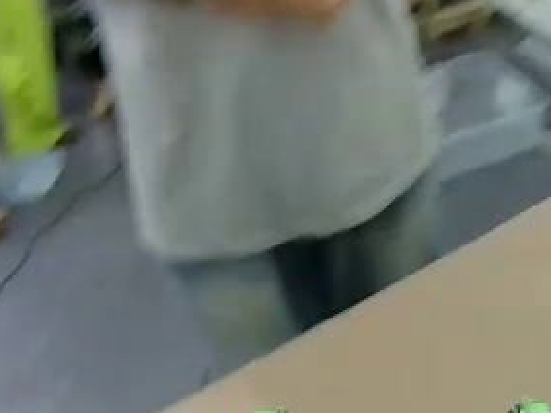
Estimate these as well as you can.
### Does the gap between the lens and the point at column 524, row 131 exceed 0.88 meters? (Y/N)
Y

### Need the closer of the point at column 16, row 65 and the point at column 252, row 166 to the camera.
point at column 252, row 166

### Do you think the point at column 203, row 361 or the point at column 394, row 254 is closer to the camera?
point at column 394, row 254

